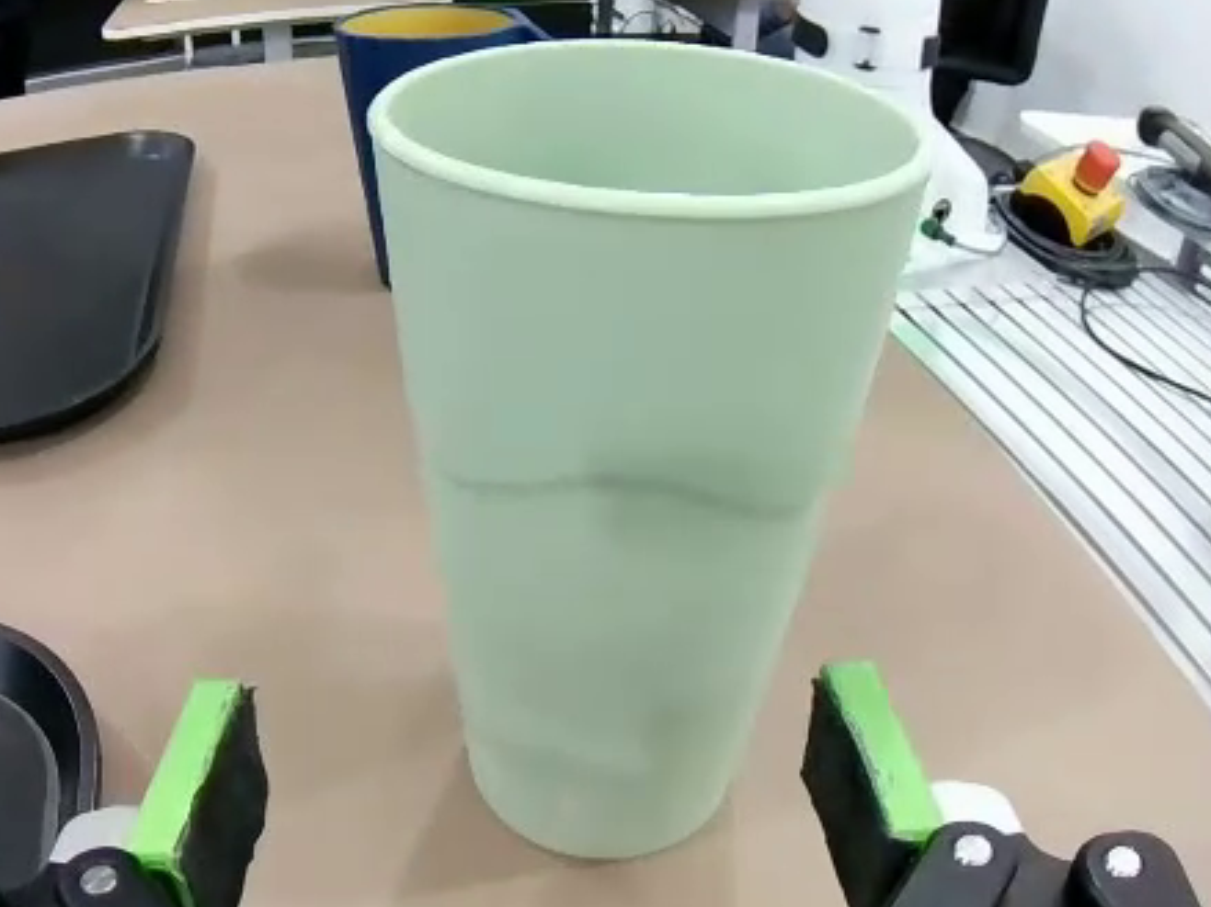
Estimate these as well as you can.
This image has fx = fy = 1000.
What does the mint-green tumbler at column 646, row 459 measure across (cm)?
7.3 centimetres.
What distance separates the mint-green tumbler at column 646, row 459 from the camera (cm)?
13.8 centimetres.
